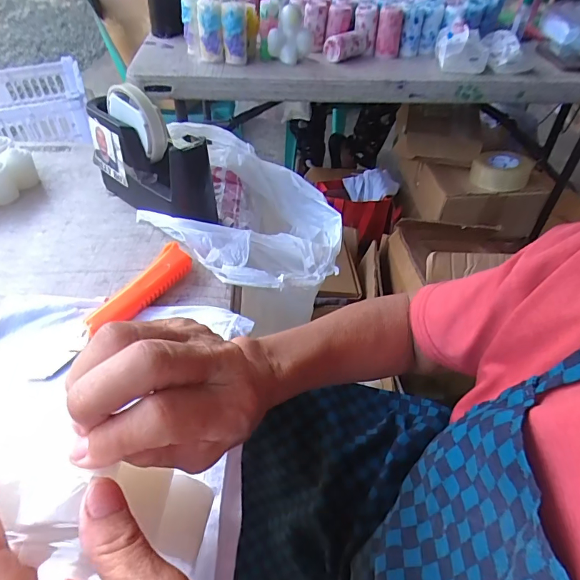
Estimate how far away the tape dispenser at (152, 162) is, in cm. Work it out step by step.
Opposite edges: (87, 113), (217, 211)
Real size parallel to the image plane ~ 18.9 cm
Size in the image = sqrt((217 - 87)**2 + (211 - 113)**2) = 163 px
Focal length ~ 420 px
Distance from the camera = focal length * real size / size in the image = 420 * 18.9 / 163 = 48.7 cm
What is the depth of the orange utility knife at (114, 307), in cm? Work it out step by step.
Opposite edges: (30, 380), (186, 251)
Real size parallel to the image plane ~ 18.5 cm
Size in the image = sqrt((186 - 30)**2 + (380 - 251)**2) = 202 px
Distance from the camera = focal length * real size / size in the image = 420 * 18.5 / 202 = 38.5 cm
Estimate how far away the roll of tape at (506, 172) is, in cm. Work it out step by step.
Opposite edges: (469, 171), (532, 171)
Real size parallel to the image plane ~ 16.0 cm
Size in the image = 532 - 469 = 63 px
Distance from the camera = focal length * real size / size in the image = 420 * 16.0 / 63 = 106.7 cm
